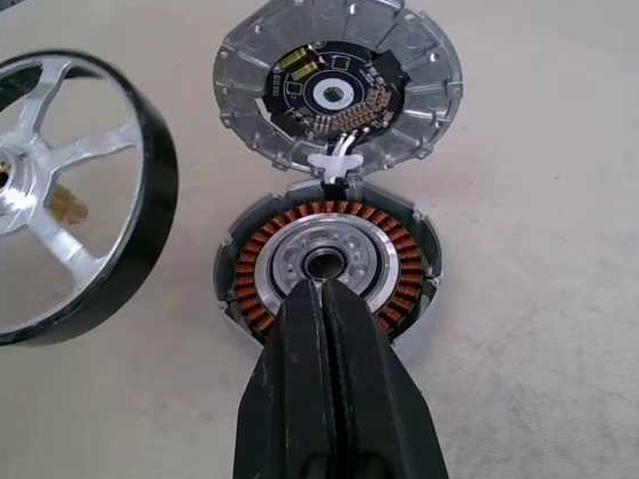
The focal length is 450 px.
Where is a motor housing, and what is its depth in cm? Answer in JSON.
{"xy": [328, 262], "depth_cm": 18.2}
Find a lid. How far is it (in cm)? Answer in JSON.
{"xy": [337, 76], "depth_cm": 16.3}
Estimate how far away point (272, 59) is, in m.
0.156
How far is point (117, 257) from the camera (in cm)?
9.5
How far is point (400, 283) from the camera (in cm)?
17.0
